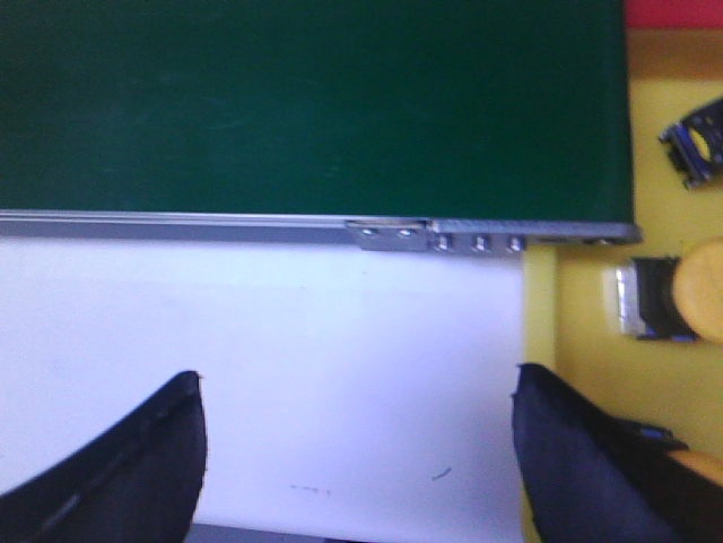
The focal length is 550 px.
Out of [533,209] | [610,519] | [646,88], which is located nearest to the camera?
[610,519]

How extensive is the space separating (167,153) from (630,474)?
0.204 m

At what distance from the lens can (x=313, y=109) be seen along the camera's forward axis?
0.741 feet

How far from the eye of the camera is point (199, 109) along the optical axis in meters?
0.229

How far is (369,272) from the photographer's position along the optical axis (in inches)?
11.35

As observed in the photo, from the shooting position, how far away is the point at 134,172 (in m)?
0.229

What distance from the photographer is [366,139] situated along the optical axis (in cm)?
22.3

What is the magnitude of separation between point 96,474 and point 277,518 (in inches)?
8.82

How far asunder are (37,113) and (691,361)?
0.314 m

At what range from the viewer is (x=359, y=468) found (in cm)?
27.7

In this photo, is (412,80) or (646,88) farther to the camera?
(646,88)

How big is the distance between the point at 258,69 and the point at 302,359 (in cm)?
14.2

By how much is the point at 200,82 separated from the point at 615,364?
9.02 inches

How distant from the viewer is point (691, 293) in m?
0.199

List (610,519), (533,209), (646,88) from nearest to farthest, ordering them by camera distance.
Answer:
(610,519), (533,209), (646,88)

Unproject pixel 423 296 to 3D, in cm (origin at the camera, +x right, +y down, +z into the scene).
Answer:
(3.3, 2.0, 28.4)

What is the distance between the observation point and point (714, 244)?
200mm

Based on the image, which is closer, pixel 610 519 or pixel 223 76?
pixel 610 519

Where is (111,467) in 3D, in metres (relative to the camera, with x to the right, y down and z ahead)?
(-0.034, 0.029, 0.078)

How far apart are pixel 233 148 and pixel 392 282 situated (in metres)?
0.107

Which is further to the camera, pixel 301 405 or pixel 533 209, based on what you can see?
pixel 301 405

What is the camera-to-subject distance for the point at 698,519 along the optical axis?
0.064m

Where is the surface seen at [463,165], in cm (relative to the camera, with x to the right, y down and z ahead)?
(4.2, -3.6, 21.9)
